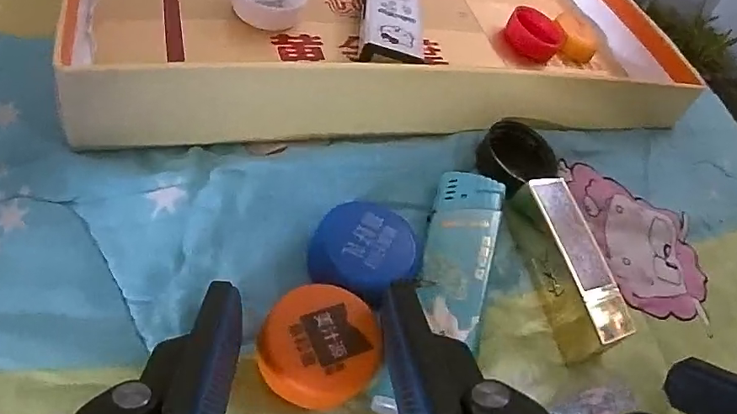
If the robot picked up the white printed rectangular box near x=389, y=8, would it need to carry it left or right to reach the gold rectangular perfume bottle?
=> Right.
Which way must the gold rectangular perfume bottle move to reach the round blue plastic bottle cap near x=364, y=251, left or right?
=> Left.
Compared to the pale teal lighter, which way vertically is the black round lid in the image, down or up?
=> Up.
